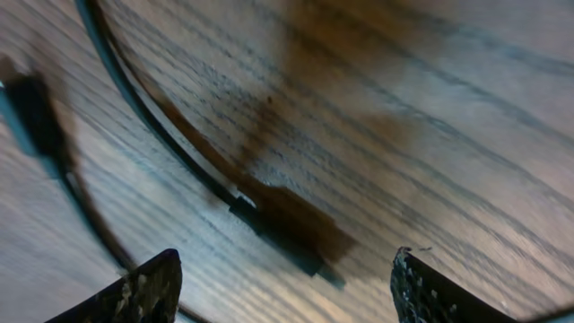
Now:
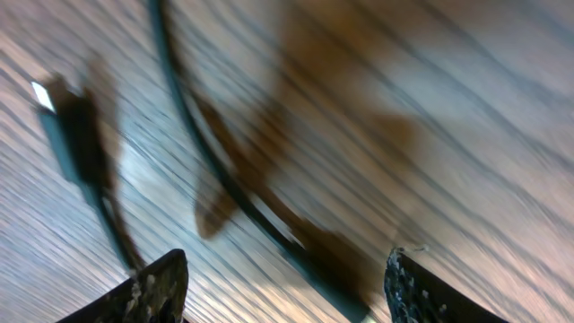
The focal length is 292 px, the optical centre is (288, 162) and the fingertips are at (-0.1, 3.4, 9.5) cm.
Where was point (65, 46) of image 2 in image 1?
[6, 28]
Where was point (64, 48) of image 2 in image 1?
[6, 31]
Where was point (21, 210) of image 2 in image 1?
out of view
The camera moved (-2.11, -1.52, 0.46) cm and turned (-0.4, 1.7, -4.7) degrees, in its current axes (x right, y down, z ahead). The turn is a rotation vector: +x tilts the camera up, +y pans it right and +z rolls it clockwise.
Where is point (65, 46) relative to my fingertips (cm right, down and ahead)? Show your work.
Match in image 1: (6, 28)
Lens distortion: small
With the camera's turn undone = (6, 28) rotated by (0.4, -1.7, 4.7) degrees = (0, -2)
Shift in x = 0 − 65 = -65 px
Pixels from centre = 0 − 288 = -288 px
Depth = (focal length × move right − pixels from centre × move ahead) ÷ shift = (292 × (-2.11) − (-288) × 0.46) ÷ (-65) = (-616.12 − (-132.48)) ÷ (-65) = -483.64 ÷ (-65) = 7.4 cm
Right of the camera = (x − centre x) × depth ÷ focal length = (65 − 288) × 7.4 ÷ 292 = -5.7 cm
Down from the camera = (y − centre y) × depth ÷ focal length = (46 − 162) × 7.4 ÷ 292 = -2.9 cm
Offset = (right, down, depth) − fingertips = (-5.7, -2.9, 7.4) − (-0.1, 3.4, 9.5) = (-5.6, -6.3, -2.1) cm
Between the fingers? no
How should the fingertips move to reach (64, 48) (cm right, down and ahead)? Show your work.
Match in image 1: (6, 31)
Lens distortion: small
With the camera's turn undone = (6, 31) rotated by (0.4, -1.7, 4.7) degrees = (0, 1)
Shift in x = 0 − 64 = -64 px
Pixels from centre = 0 − 288 = -288 px
Depth = (focal length × move right − pixels from centre × move ahead) ÷ shift = (292 × (-2.11) − (-288) × 0.46) ÷ (-64) = (-616.12 − (-132.48)) ÷ (-64) = -483.64 ÷ (-64) = 7.6 cm
Right of the camera = (x − centre x) × depth ÷ focal length = (64 − 288) × 7.6 ÷ 292 = -5.8 cm
Down from the camera = (y − centre y) × depth ÷ focal length = (48 − 162) × 7.6 ÷ 292 = -3.0 cm
Offset = (right, down, depth) − fingertips = (-5.8, -3.0, 7.6) − (-0.1, 3.4, 9.5) = (-5.7, -6.4, -1.9) cm
Between the fingers? no
